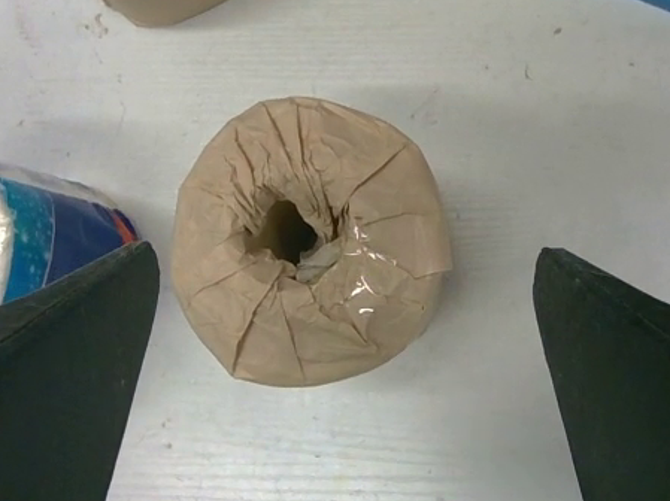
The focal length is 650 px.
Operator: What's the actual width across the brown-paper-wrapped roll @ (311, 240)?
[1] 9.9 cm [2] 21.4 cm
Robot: 1
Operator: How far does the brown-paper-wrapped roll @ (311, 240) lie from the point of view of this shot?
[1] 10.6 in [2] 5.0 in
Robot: 1
